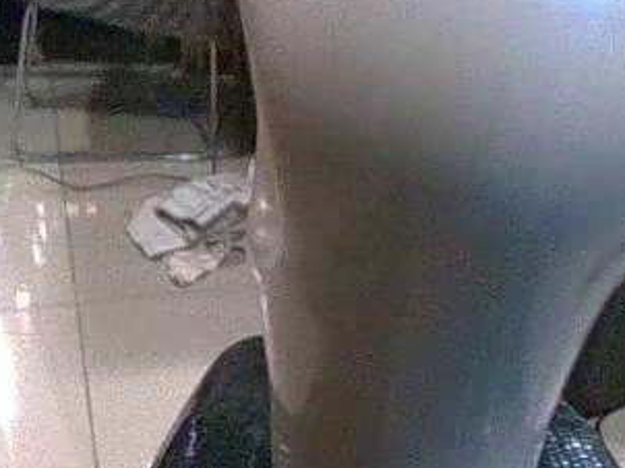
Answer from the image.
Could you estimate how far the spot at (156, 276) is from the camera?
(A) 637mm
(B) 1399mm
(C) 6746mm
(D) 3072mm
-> B
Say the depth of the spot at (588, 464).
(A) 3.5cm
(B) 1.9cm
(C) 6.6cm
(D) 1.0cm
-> C
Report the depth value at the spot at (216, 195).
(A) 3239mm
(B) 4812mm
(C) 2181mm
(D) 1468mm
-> D
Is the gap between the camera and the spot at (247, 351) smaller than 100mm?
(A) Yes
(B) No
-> A
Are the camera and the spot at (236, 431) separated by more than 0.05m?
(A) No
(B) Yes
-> B
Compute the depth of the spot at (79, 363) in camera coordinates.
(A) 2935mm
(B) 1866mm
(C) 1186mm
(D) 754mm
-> C
